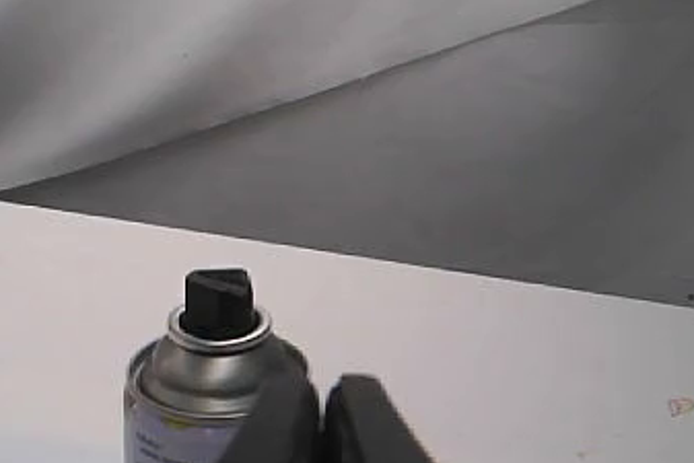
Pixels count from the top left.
In this image, is the black nozzle narrower than 4 centimeters? True or false?

true

Need depth of the black nozzle from the camera. Measure in cm.

roughly 31.0 centimeters

Find the distance between the spray can seen at (192, 381) and the black nozzle seen at (219, 295). Measure in cm.

roughly 3.3 centimeters

